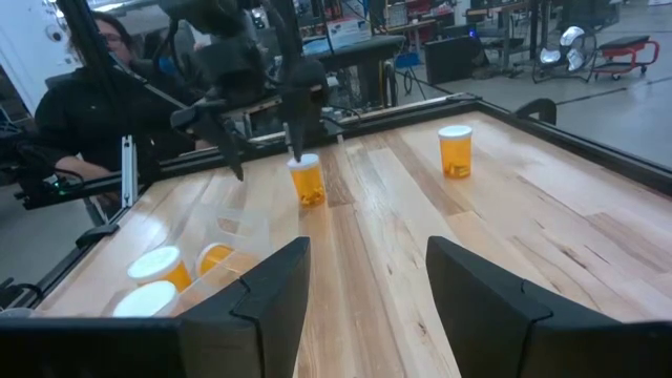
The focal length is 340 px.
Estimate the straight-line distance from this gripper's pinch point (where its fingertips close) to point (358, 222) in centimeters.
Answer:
32.7

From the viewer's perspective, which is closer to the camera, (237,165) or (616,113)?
(237,165)

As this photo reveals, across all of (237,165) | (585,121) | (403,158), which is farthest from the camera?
(585,121)

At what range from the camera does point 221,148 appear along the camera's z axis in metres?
0.396

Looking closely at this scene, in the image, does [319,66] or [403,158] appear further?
[403,158]

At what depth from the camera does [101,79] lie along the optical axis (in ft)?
2.108

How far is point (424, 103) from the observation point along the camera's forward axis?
0.812m

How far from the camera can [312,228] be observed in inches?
17.49

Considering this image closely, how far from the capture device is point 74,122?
2.629ft

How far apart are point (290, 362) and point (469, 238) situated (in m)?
0.320

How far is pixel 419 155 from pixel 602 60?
412.4 cm

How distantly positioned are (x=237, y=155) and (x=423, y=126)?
0.450 m

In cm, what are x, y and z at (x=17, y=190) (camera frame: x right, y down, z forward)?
(-73.9, -0.5, 77.9)

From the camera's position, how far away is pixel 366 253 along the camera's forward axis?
375 mm

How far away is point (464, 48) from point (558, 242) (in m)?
4.198

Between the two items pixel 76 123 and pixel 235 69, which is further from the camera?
pixel 76 123

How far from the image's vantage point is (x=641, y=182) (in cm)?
39.1

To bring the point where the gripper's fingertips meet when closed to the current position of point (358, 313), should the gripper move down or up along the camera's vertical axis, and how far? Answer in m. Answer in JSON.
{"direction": "down", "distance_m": 0.089}

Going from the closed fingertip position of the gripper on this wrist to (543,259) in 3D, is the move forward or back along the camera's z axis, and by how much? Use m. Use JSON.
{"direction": "forward", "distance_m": 0.207}

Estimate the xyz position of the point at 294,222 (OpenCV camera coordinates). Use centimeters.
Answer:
(-5.9, 4.0, 46.7)

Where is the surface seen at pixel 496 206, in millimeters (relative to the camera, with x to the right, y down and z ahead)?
(190, 17, 408)

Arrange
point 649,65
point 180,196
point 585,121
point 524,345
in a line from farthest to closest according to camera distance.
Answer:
point 649,65 > point 585,121 > point 180,196 > point 524,345

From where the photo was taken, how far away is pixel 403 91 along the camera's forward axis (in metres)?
4.072

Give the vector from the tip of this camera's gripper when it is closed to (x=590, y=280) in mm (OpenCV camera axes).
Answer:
(202, 56, 175)

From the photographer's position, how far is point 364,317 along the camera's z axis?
29.6 centimetres

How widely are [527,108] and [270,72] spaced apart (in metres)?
0.473

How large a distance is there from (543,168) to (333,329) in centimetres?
36.6
